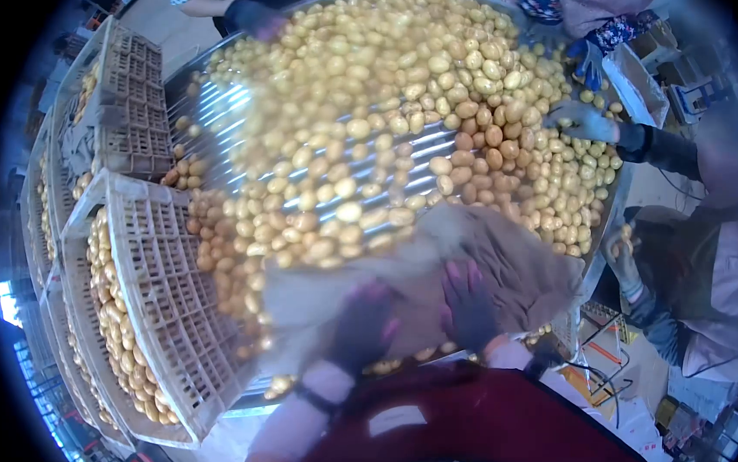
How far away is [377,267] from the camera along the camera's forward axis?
474 millimetres

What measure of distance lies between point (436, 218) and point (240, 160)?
43.8 cm

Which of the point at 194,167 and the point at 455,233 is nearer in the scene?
the point at 455,233

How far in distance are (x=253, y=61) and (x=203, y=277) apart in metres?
0.536

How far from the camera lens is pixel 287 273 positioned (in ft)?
1.632

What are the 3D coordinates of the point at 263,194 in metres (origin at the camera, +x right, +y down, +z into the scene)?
(-0.224, -0.078, 0.526)

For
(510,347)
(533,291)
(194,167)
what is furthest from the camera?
(194,167)

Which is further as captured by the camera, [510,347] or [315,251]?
[315,251]

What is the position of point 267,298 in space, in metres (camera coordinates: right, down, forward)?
(-0.209, 0.135, 0.502)

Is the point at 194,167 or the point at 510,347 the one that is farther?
the point at 194,167

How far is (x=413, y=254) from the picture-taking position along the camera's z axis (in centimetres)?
47.6

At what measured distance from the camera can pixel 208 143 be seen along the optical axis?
0.555 metres

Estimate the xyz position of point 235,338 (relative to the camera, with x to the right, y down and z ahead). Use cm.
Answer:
(-32.3, 25.2, 54.0)

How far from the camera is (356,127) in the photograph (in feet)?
1.653

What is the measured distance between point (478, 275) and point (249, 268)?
1.518 feet

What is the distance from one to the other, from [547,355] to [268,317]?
53.9 cm

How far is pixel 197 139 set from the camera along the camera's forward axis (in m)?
0.555

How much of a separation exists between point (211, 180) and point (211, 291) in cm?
26.1

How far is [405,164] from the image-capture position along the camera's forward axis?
50.0cm

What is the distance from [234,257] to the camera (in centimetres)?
52.1

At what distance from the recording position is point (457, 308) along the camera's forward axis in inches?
18.25

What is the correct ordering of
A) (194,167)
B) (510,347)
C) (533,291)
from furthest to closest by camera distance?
(194,167) → (533,291) → (510,347)

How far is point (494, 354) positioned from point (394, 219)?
31.1 centimetres
